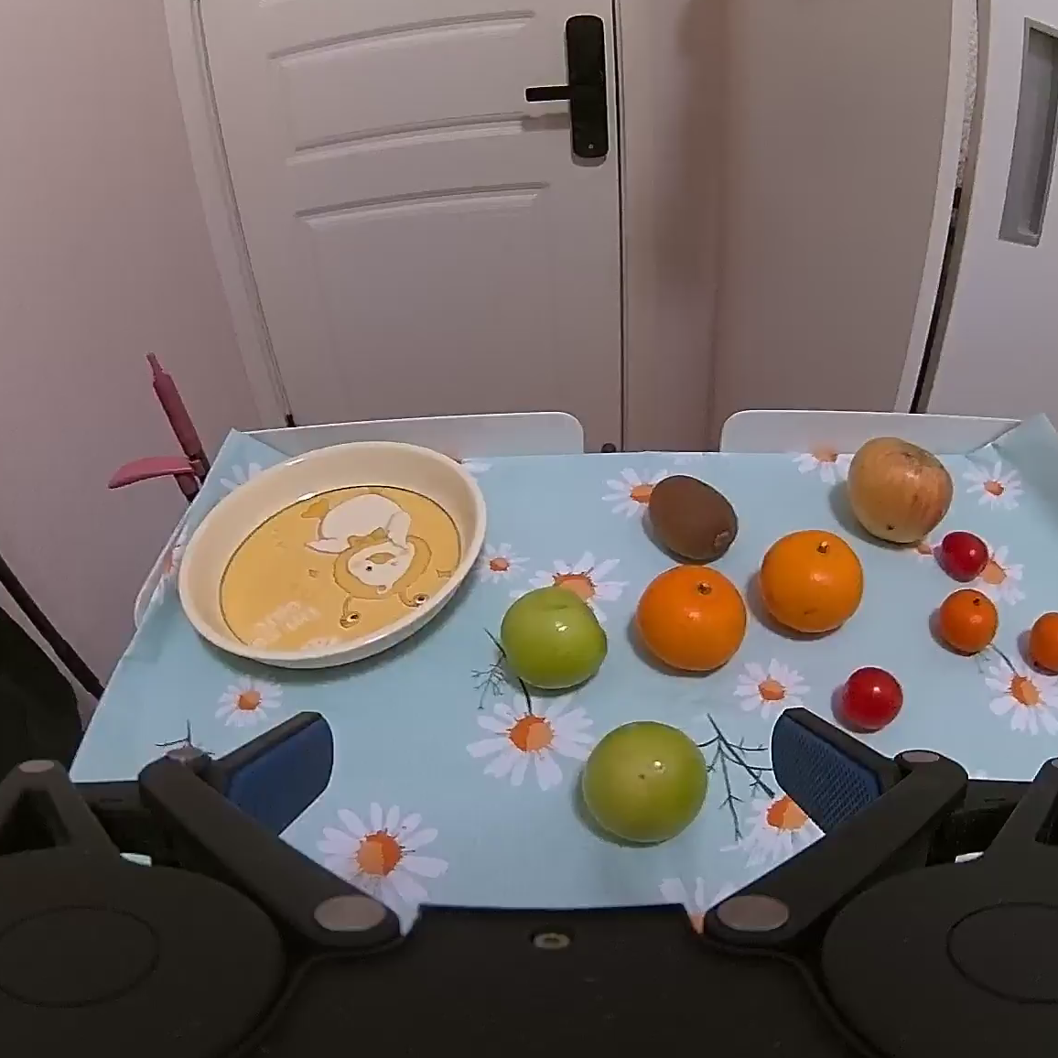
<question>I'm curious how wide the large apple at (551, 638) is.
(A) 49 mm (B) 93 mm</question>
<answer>(A)</answer>
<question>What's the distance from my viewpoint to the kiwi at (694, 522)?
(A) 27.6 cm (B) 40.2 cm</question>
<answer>(B)</answer>
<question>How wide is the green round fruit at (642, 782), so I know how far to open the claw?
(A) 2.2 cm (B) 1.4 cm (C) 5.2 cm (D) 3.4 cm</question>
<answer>(C)</answer>
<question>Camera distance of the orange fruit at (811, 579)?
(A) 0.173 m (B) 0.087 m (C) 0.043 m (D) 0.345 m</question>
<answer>(D)</answer>
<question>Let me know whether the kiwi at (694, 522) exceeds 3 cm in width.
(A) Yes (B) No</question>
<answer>(A)</answer>
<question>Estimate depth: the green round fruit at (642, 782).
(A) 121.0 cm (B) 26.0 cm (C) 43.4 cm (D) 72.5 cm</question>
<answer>(B)</answer>
